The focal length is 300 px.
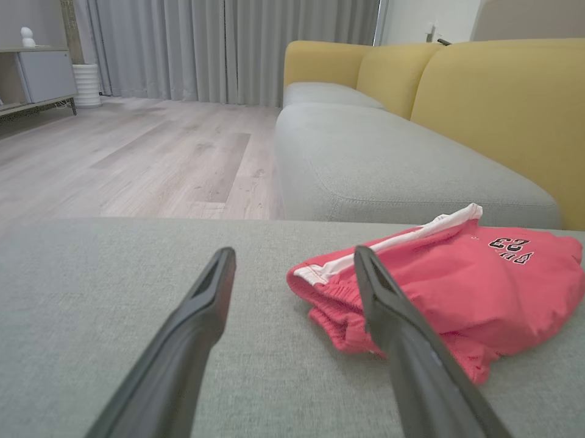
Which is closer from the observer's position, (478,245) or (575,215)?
(478,245)

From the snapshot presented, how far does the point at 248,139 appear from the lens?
2.086 meters

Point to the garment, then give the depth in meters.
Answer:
[476, 286], 0.213 meters

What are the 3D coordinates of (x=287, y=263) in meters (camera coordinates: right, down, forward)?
(-0.005, 0.043, 0.285)

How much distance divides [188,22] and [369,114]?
2.763m

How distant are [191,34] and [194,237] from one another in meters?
3.452

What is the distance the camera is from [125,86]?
3.228 metres

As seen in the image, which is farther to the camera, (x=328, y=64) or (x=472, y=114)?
(x=328, y=64)

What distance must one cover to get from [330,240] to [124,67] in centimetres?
372.2

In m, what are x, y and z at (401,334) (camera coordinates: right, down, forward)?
(0.027, 0.028, 0.071)

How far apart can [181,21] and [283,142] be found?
278.6 centimetres

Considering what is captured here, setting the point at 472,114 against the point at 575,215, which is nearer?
the point at 575,215

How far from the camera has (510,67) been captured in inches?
34.34

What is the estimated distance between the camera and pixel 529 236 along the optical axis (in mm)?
325

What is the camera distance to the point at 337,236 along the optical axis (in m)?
0.344

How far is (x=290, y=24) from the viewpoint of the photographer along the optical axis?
3.063m

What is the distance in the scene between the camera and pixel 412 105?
1537 mm

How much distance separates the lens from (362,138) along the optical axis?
2.666 feet
